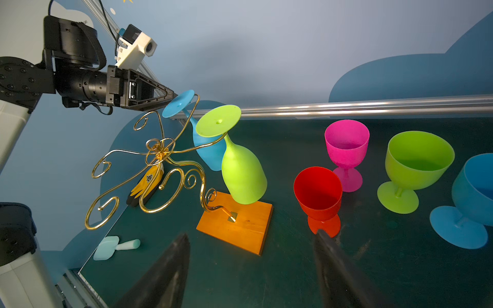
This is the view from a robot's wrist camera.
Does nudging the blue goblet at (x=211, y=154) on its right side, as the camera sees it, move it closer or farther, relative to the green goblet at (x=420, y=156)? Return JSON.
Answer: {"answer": "farther"}
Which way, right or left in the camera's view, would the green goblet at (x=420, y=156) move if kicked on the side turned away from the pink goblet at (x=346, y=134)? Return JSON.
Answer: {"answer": "left"}
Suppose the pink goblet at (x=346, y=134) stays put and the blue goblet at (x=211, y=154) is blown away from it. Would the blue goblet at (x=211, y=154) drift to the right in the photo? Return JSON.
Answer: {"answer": "no"}
